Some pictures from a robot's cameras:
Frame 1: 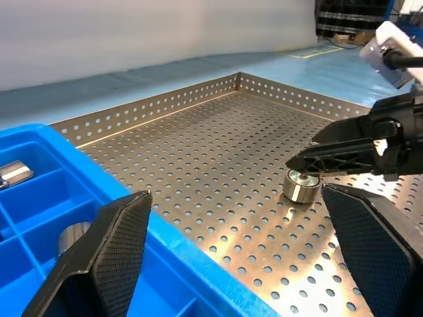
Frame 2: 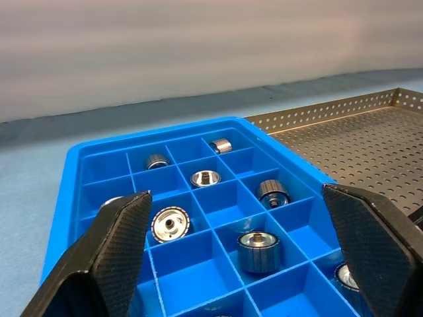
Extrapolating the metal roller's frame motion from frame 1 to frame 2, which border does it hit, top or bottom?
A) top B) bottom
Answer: B)
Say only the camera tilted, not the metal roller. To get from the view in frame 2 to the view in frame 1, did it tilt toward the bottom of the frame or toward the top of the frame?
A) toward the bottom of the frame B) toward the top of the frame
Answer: A)
